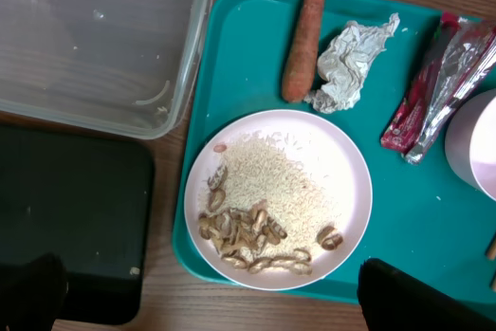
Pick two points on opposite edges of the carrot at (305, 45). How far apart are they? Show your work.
True span ≈ 2.2 cm
Opposite edges: (292, 42), (317, 48)
Apparent span = √((317 − 292)² + (48 − 42)²) = 26 px
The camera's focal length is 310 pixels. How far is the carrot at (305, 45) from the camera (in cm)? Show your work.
Distance from the camera = focal length × true span / apparent span = 310 × 2.2 / 26 = 26.2 cm
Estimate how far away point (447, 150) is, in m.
0.307
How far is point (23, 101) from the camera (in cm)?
29.9
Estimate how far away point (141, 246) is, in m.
0.329
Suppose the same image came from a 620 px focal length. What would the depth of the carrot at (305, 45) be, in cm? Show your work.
Distance from the camera = focal length × true span / apparent span = 620 × 2.2 / 26 = 52.5 cm
